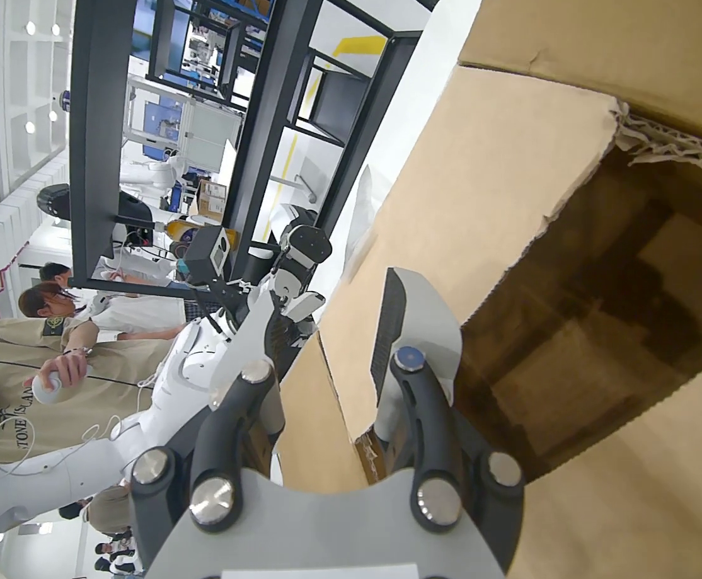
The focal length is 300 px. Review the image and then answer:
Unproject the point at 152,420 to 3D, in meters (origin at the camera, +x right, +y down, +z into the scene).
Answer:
(-0.317, 0.211, 0.485)

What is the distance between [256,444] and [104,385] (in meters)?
0.895

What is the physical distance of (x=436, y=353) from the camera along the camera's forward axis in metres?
0.089

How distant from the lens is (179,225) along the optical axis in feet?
2.483

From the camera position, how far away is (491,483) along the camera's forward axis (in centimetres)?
6.3

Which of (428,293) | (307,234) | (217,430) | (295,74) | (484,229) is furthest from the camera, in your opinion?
(295,74)

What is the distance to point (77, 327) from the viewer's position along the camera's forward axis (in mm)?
741

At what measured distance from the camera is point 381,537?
2.17 inches

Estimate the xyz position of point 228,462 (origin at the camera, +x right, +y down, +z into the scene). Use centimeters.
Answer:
(-2.5, 3.6, 6.4)

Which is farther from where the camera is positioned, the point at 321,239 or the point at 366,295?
the point at 321,239

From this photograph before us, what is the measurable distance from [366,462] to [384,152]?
467 millimetres

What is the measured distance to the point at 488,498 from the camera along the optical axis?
63mm

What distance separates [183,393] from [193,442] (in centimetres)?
43.7

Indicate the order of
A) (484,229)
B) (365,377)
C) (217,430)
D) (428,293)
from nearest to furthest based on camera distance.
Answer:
1. (217,430)
2. (428,293)
3. (484,229)
4. (365,377)

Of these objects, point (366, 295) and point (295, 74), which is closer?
point (366, 295)

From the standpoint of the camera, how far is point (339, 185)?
92.6 centimetres

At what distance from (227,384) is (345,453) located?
173 mm

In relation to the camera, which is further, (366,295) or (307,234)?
(307,234)

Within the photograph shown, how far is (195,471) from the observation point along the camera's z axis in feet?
0.207

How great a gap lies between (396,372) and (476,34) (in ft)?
0.601

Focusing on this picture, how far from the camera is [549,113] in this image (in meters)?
0.117

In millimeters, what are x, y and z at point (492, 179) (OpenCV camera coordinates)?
(65, -50, 136)

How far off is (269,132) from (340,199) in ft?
1.280
